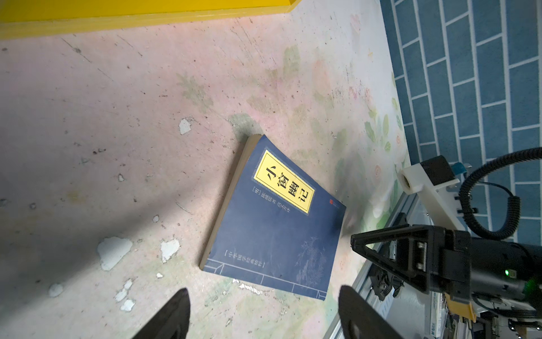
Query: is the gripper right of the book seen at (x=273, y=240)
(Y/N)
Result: N
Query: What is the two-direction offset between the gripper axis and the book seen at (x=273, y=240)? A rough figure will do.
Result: right: 1 cm / down: 5 cm
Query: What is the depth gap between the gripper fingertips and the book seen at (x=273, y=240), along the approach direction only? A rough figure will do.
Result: 10 cm
